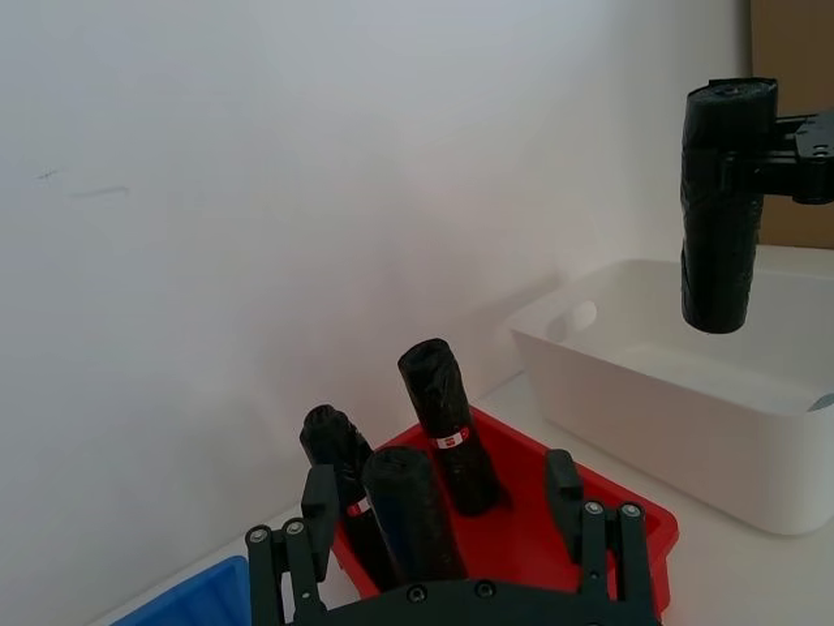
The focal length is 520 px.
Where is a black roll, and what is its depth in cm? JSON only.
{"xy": [398, 476], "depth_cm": 27.5}
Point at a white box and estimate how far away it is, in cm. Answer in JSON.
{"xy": [725, 416], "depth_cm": 33.1}
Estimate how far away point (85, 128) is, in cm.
40.1
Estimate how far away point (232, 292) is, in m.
0.477
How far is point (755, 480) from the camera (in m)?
0.339
